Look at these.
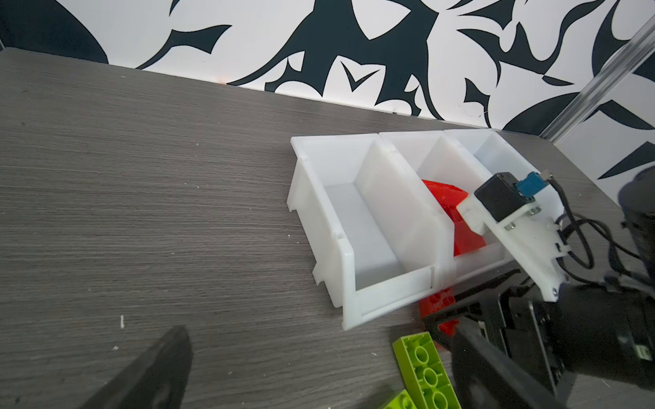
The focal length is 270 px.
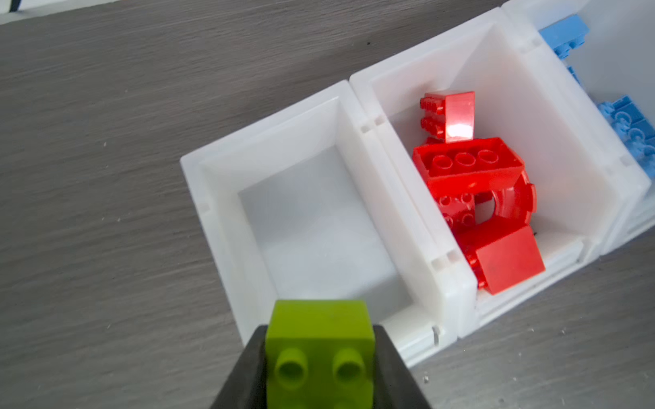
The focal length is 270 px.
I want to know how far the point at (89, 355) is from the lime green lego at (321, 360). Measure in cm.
25.2
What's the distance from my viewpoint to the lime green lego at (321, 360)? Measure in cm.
7.8
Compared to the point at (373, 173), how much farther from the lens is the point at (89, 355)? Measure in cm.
4.5
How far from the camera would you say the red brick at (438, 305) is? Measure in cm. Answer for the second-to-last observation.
28.3
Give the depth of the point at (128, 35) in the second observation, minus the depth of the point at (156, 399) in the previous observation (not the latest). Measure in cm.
18.8
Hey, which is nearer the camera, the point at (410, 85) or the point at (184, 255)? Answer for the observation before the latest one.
point at (184, 255)
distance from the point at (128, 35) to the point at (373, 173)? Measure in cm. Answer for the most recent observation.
30.2
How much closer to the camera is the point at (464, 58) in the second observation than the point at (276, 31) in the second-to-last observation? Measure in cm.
24.4
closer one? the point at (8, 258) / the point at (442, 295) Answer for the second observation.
point at (442, 295)
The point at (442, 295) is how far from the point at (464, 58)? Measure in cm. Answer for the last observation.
17.0
